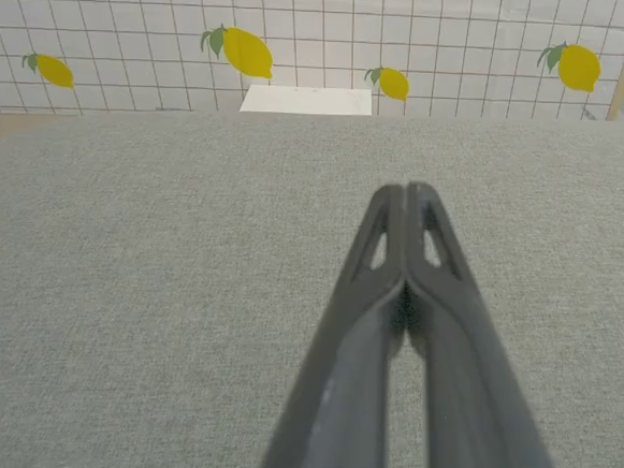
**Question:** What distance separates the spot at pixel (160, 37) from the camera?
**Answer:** Somewhere near 901 mm.

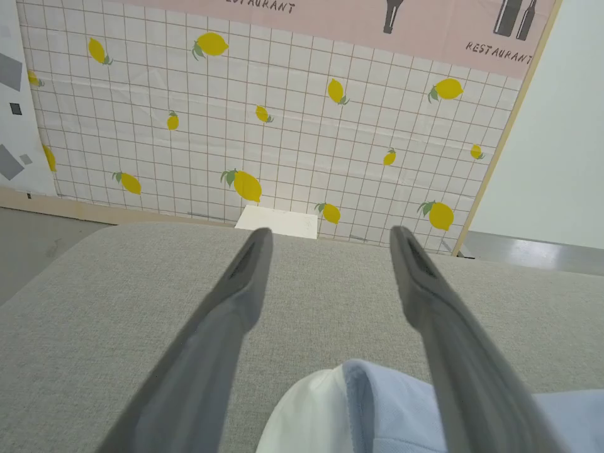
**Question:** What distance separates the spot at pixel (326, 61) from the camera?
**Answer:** Somewhere near 732 mm.

